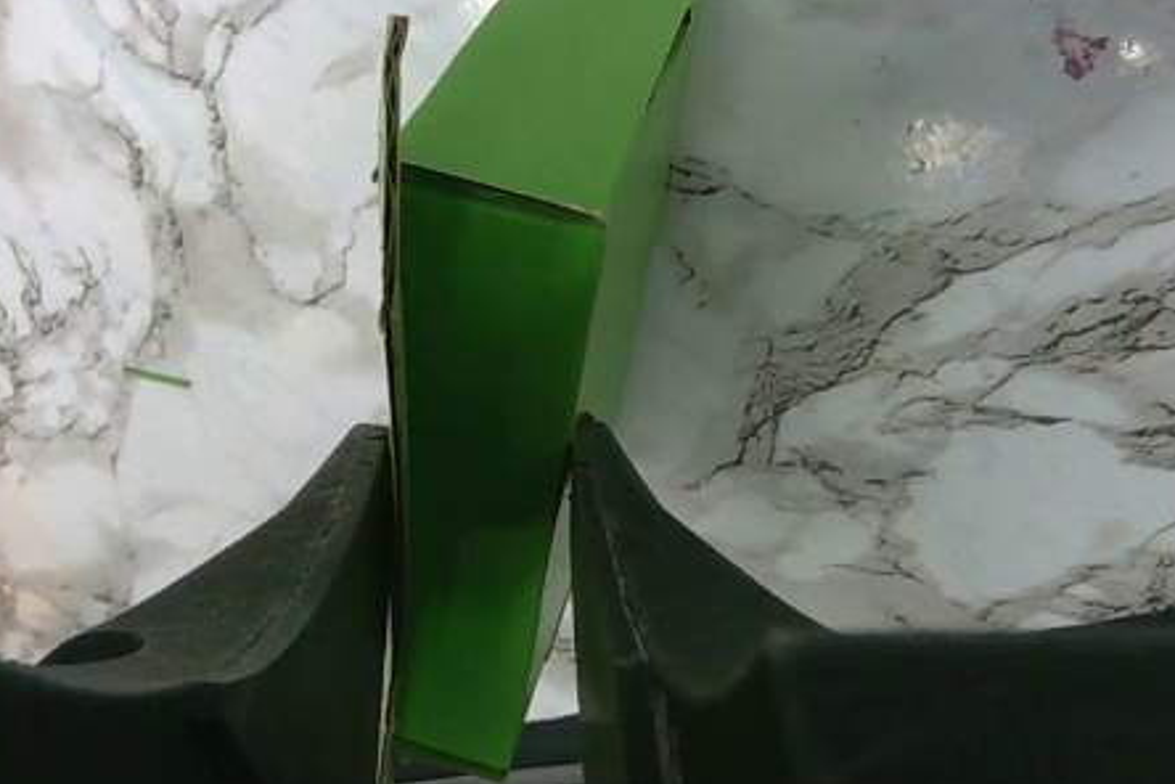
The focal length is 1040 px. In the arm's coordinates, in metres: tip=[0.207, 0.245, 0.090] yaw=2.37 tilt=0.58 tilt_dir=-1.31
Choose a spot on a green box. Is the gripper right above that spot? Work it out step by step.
Green box: pixel (535, 149)
Where the gripper would land: (486, 452)
Gap right in the picture ~ 0.008 m
Gap up in the picture ~ 0.048 m
Picture right, in the arm's axes = (cos(yaw), sin(yaw)) = (cos(2.37), sin(2.37)) = (-0.717, 0.697)
Picture up, in the arm's axes = (-sin(yaw), cos(yaw)) = (-0.697, -0.717)
Move = gap right * picture right + gap up * picture up = 0.008 * (-0.717, 0.697) + 0.048 * (-0.697, -0.717) = (-0.039, -0.029) m
Target = tip + move = (0.207, 0.245) + (-0.039, -0.029) = (0.168, 0.216) m
Length of the move = sqrt((-0.039)**2 + (-0.029)**2) = 0.049 m
Lined up (within 0.02 m)? 0.049 >= 0.02, so no
